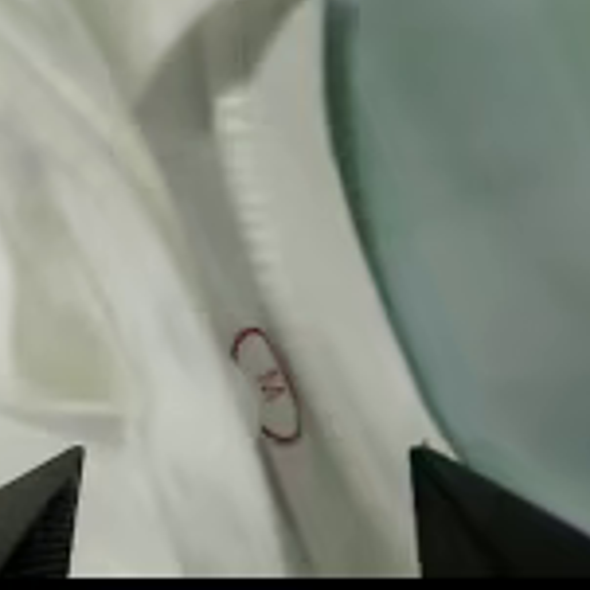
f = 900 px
Input: Given the spot at pixel column 431, row 259 and the spot at pixel column 572, row 80, return the one closer to the camera.
Output: spot at pixel column 572, row 80
Input: In this picture, how far from the camera is the spot at pixel column 377, row 185 (centimetres)? Leave out the unit.
Output: 17.8
Input: please estimate depth for the spot at pixel column 459, row 189
(Unit: centimetres) Leave out the unit.
Output: 16.7
Input: Which of the spot at pixel column 400, row 298 and the spot at pixel column 505, row 142 is at the front, depth-wise?
Output: spot at pixel column 505, row 142
Input: Is the gap between the camera and the spot at pixel column 513, row 353 smaller than 40 cm? Reply YES or NO.
Output: YES
Input: I'm wondering how far the spot at pixel column 459, row 189 is from the spot at pixel column 431, row 259. (Unit: centimetres) Leave out the unit.
Output: 1.6
